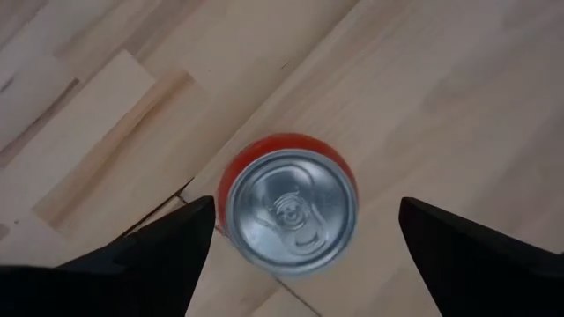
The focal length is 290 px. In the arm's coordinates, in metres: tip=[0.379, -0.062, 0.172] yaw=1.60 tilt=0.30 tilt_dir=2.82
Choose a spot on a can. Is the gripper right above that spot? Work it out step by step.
Can: pixel (291, 207)
Spot straight below the gripper: (306, 205)
Gap right in the picture ≈ -0.006 m
Gap up in the picture ≈ -0.001 m
Picture right, in the arm's axes = (cos(yaw), sin(yaw)) = (cos(1.60), sin(1.60)) = (-0.029, 1.000)
Picture up, in the arm's axes = (-sin(yaw), cos(yaw)) = (-1.000, -0.029)
Move = gap right × picture right + gap up × picture up = -0.006 × (-0.029, 1.000) + (-0.001) × (-1.000, -0.029) = (0.001, -0.006) m
New position = tip + move = (0.379, -0.062) + (0.001, -0.006) = (0.380, -0.068) m
Distance to move = √(0.001² + (-0.006)²) = 0.006 m
Lined up (within 0.02 m)? 0.006 < 0.02, so yes
